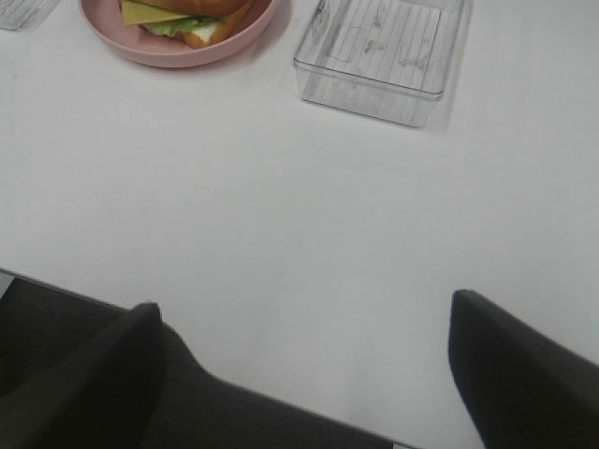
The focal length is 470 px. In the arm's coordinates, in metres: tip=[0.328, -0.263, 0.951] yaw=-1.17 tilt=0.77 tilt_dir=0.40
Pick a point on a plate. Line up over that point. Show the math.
Plate: at (138, 46)
Where the gripper would land: (292, 380)
Offset right in the picture ≈ -0.151 m
Offset up in the picture ≈ 0.312 m
Picture right, in the arm's axes = (cos(yaw), sin(yaw)) = (cos(-1.17), sin(-1.17)) = (0.390, -0.921)
Picture up, in the arm's axes = (-sin(yaw), cos(yaw)) = (0.921, 0.390)
Move = offset right · picture right + offset up · picture up = -0.151 · (0.390, -0.921) + 0.312 · (0.921, 0.390) = (0.228, 0.261) m
New position = tip + move = (0.328, -0.263) + (0.228, 0.261) = (0.556, -0.002) m
Length of the move = √(0.228² + 0.261²) = 0.347 m
Lined up before the move (within 0.02 m)? 0.347 ≥ 0.02, so no
